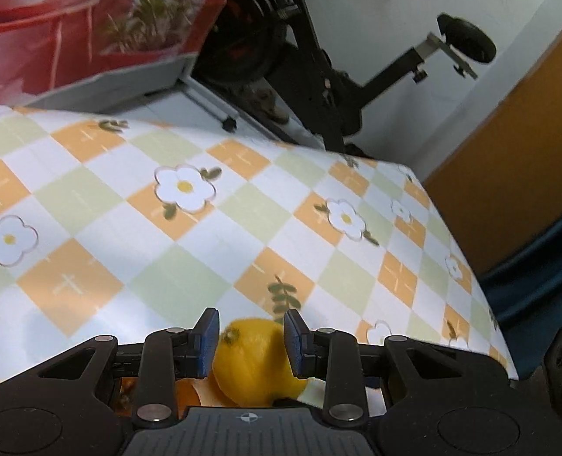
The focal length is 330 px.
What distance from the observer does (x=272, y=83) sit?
1.17 metres

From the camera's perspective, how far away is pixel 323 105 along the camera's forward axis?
1080 mm

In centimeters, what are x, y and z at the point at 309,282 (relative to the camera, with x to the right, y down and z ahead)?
(2.5, 4.8, 28.2)

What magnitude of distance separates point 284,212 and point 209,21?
0.97m

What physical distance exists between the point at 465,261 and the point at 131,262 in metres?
0.47

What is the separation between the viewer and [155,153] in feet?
0.94

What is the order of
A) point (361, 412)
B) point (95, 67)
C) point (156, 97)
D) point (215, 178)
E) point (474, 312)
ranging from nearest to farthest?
point (361, 412), point (215, 178), point (474, 312), point (95, 67), point (156, 97)

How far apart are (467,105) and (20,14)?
1433 mm

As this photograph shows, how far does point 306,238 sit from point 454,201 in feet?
2.04

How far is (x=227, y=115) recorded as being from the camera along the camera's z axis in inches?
47.57

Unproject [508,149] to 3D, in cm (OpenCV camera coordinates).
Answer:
(54.7, -18.9, 62.4)

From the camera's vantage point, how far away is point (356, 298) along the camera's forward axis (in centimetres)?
29.9

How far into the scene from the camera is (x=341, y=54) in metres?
1.19

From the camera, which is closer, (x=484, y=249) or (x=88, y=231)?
(x=88, y=231)

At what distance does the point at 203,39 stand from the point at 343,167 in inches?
35.50

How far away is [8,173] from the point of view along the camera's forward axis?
0.19m

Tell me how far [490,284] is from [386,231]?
647 millimetres

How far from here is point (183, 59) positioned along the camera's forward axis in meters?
1.02

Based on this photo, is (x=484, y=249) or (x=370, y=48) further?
(x=370, y=48)

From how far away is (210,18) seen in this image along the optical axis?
937 mm

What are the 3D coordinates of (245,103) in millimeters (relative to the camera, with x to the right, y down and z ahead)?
(-139, -517, 1274)

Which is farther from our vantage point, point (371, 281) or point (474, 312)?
point (474, 312)

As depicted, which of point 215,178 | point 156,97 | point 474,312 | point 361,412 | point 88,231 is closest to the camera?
point 361,412
